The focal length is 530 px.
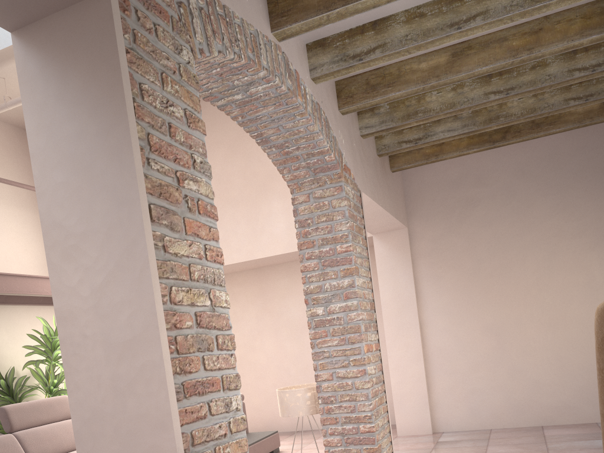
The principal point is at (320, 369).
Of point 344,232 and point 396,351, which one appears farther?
point 396,351

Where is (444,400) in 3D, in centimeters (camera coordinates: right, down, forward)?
(135, 34, 582)

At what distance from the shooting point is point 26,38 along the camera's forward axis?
1.64 metres

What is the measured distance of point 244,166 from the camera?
20.9 feet

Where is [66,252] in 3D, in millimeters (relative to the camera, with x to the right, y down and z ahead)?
(-787, -364, 1662)

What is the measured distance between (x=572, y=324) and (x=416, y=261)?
5.57 feet

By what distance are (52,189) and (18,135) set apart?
6182mm

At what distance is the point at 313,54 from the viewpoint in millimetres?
3118

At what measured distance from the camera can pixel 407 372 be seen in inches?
230

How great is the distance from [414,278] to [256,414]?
2.96 metres

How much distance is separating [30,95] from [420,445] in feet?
14.6

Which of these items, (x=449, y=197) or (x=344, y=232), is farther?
(x=449, y=197)

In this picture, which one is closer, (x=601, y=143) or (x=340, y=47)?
(x=340, y=47)

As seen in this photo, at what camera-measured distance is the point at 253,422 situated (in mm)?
7419

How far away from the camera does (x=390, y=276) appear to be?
19.1 feet

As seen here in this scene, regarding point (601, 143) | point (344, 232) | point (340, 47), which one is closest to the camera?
point (340, 47)

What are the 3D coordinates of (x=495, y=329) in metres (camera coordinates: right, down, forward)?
(1.82, -0.42, 5.57)

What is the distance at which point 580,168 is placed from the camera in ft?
16.9

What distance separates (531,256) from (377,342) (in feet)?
7.80

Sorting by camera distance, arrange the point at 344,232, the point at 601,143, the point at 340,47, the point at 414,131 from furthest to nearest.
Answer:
the point at 601,143
the point at 414,131
the point at 344,232
the point at 340,47

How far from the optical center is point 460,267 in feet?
18.5

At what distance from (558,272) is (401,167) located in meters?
1.87

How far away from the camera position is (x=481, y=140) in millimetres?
4843
